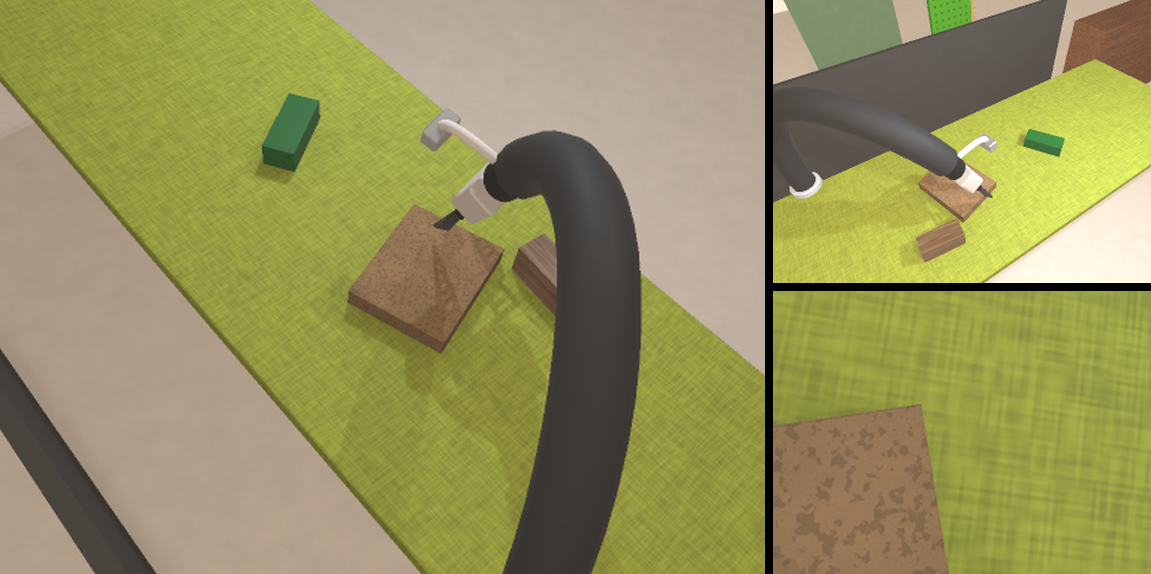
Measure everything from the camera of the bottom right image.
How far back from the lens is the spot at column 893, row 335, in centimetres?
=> 19.7
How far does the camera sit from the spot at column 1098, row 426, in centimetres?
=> 20.6
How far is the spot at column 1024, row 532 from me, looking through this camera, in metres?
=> 0.197
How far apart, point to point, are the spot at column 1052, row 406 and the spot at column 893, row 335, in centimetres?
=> 7.7
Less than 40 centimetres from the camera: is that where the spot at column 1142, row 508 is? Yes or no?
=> Yes.
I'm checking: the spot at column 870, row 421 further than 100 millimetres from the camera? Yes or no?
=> Yes.
